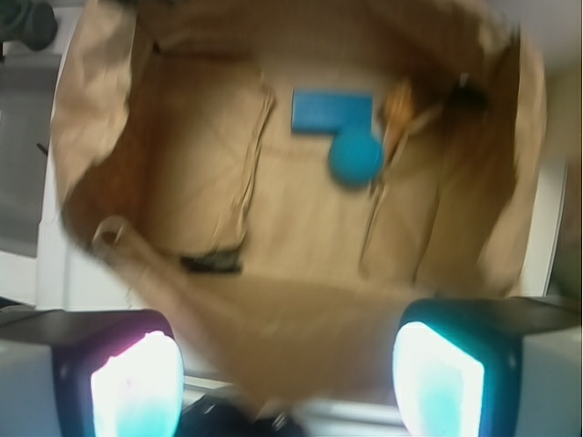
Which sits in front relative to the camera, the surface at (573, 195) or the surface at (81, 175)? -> The surface at (81, 175).
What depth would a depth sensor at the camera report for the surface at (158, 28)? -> 0.193 metres.
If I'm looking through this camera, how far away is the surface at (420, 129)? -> 0.233 metres.
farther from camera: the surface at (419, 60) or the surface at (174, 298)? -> The surface at (419, 60).
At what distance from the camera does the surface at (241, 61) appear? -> 0.233 metres.
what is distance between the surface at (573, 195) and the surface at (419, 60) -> 0.193 metres.
